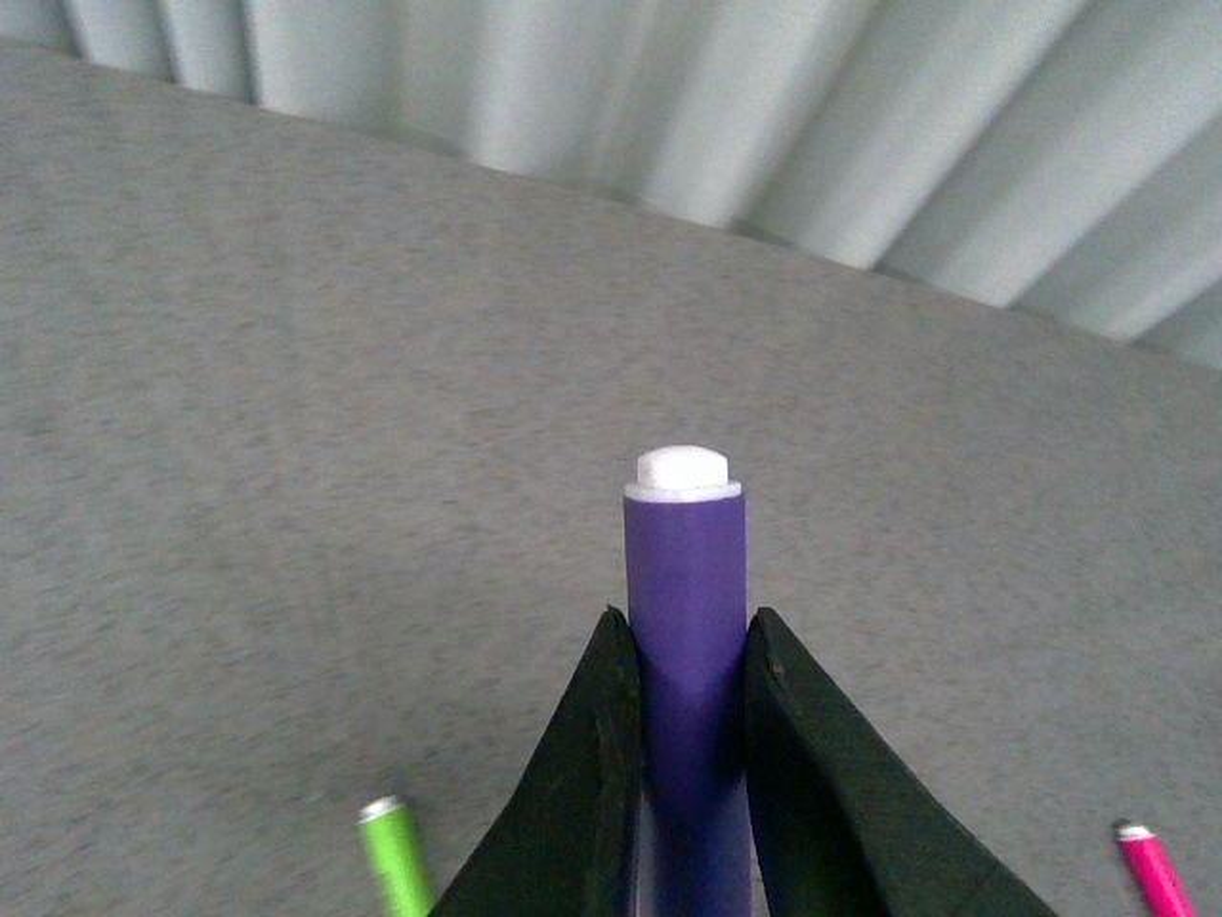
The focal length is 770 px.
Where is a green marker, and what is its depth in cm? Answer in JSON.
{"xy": [388, 830], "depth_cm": 28.6}
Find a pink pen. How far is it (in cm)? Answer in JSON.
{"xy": [1142, 851], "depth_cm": 37.9}
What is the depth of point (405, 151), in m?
0.486
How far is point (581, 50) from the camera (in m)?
0.428
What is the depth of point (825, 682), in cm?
8.4
